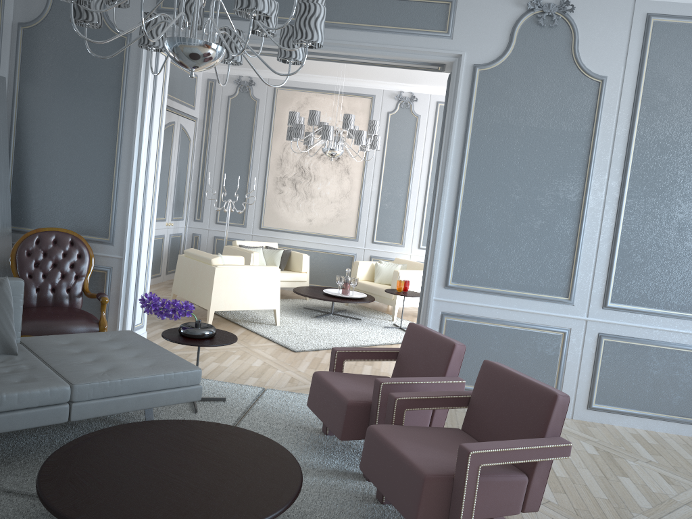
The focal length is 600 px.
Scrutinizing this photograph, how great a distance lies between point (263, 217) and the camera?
304 inches

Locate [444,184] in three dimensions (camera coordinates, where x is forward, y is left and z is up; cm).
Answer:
(388, -64, 42)

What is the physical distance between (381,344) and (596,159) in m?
2.44

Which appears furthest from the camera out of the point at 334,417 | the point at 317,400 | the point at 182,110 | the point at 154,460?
the point at 182,110

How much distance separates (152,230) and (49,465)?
8.38 ft

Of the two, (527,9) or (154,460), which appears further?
(527,9)

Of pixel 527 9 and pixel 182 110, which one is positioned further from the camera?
pixel 182 110

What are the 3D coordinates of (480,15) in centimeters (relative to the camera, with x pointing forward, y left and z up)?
(378, -85, 147)

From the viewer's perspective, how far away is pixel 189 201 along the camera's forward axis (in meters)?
7.82

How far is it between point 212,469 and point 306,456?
2.62 ft

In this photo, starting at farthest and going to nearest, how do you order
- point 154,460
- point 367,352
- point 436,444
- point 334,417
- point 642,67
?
1. point 642,67
2. point 367,352
3. point 334,417
4. point 436,444
5. point 154,460

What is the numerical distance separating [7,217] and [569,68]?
3825 mm

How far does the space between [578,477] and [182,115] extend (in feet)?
19.5

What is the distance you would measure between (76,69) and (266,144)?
3.67 m

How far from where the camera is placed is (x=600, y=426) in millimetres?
3809

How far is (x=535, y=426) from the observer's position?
2.20 meters

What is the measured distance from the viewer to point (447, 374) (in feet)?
9.24

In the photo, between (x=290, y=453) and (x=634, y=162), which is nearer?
(x=290, y=453)

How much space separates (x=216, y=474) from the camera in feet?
6.80

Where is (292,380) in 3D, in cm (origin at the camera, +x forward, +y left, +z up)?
(400, 35, -88)

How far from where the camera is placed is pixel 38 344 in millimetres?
2892

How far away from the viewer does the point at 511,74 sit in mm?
3784

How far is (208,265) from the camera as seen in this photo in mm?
5225
